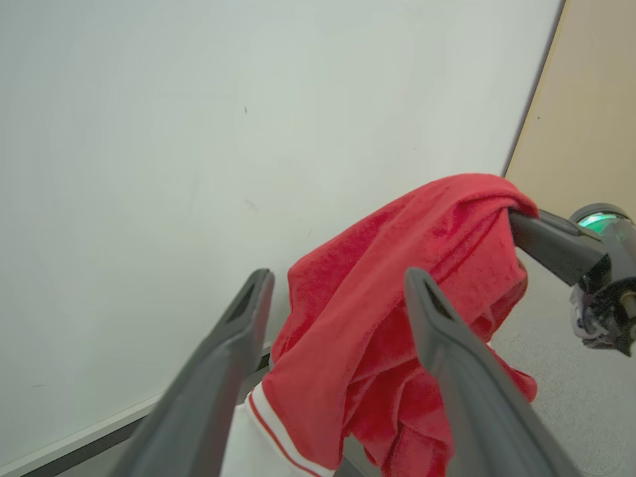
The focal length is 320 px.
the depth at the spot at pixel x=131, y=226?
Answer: 473 millimeters
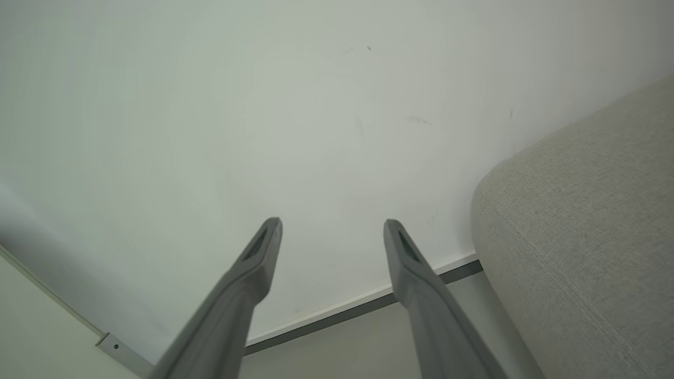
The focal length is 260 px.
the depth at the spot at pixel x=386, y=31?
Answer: 444 millimeters
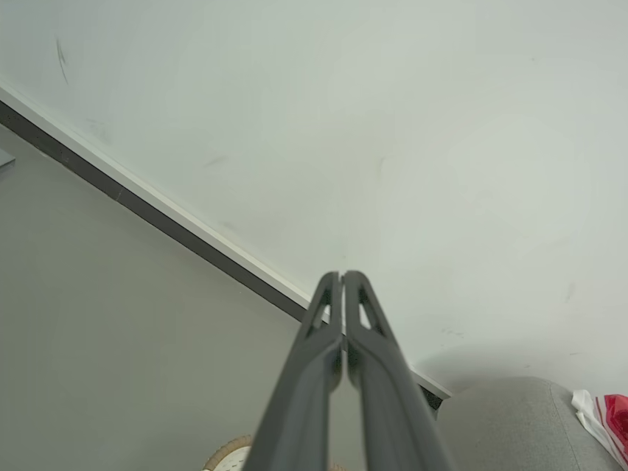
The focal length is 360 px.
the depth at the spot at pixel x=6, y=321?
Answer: 453 millimeters
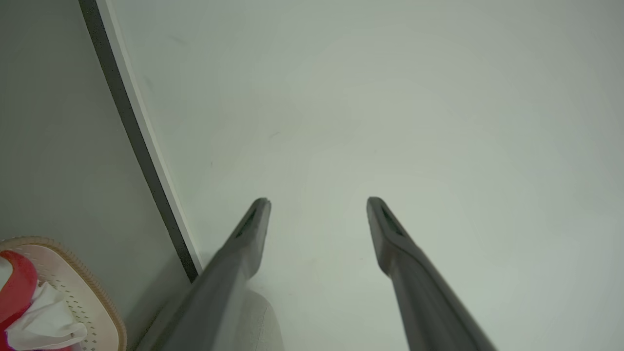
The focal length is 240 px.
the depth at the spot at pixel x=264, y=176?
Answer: 617 millimeters
